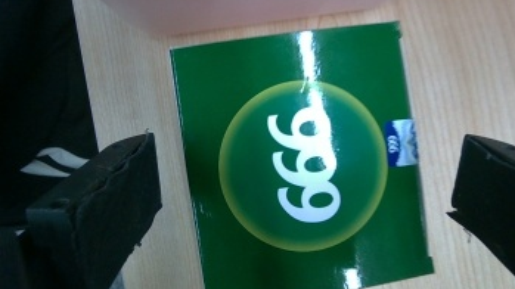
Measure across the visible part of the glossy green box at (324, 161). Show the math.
Real span ≈ 7.4 cm
Edge pixels: (189, 180), (416, 149)
Span in the image = √((416 − 189)² + (180 − 149)²) = 229 px
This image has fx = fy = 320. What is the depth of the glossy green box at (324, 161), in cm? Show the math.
Depth = focal length × real span ÷ span in the image = 320 × 7.4 ÷ 229 = 10.3 cm
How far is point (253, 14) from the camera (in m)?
0.157
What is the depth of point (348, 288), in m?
0.103
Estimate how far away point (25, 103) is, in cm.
23.7
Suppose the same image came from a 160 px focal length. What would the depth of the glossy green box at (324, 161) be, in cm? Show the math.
Depth = focal length × real span ÷ span in the image = 160 × 7.4 ÷ 229 = 5.2 cm
